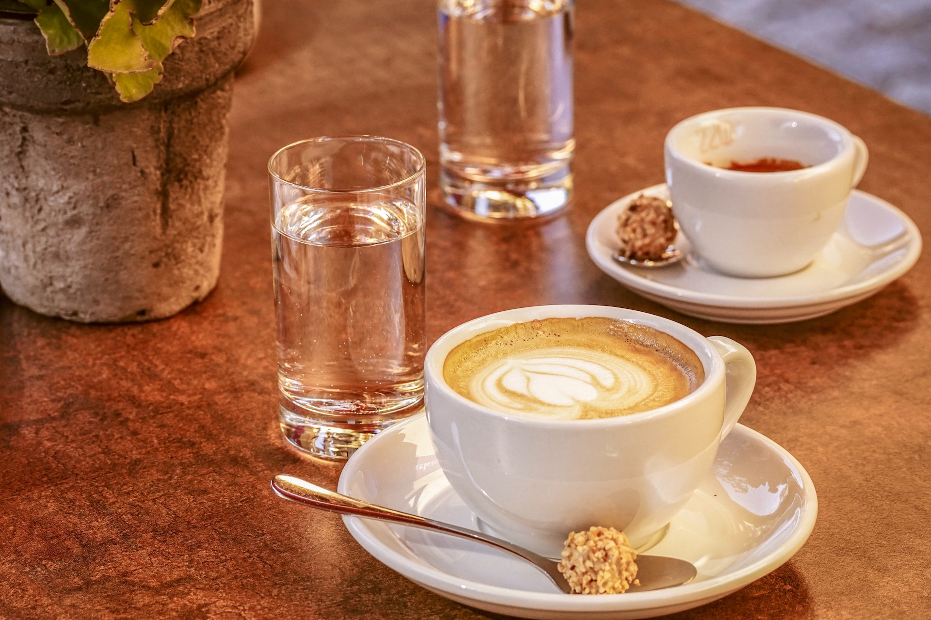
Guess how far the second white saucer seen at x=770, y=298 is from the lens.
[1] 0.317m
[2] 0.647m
[2] 0.647m

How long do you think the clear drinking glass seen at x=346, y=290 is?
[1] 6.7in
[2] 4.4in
[2] 4.4in

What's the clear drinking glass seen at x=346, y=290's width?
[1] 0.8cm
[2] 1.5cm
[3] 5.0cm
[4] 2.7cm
[3] 5.0cm

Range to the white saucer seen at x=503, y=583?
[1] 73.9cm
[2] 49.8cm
[2] 49.8cm

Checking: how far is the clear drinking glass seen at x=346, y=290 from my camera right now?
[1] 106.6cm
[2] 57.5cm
[2] 57.5cm

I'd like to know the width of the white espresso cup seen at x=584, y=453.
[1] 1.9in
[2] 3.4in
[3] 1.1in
[2] 3.4in

